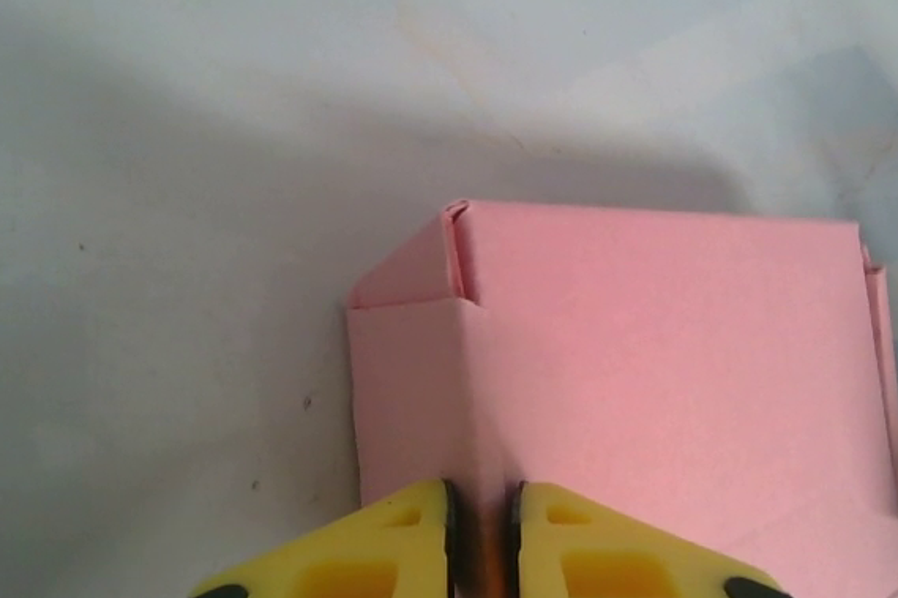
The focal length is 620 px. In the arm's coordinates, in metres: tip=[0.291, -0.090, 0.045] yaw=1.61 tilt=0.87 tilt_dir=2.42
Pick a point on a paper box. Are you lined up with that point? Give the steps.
Paper box: pixel (685, 370)
Spot straight below the gripper: (484, 517)
Error right in the image ≈ 0.044 m
Error up in the image ≈ 0.021 m
Image right, in the arm's axes = (cos(yaw), sin(yaw)) = (cos(1.61), sin(1.61)) = (-0.039, 0.999)
Image up, in the arm's axes = (-sin(yaw), cos(yaw)) = (-0.999, -0.039)
Move = error right × image right + error up × image up = 0.044 × (-0.039, 0.999) + 0.021 × (-0.999, -0.039) = (-0.023, 0.043) m
New position = tip + move = (0.291, -0.090) + (-0.023, 0.043) = (0.268, -0.047) m
Distance to move = √((-0.023)² + 0.043²) = 0.049 m
Lined up (within 0.02 m)? 0.049 ≥ 0.02, so no
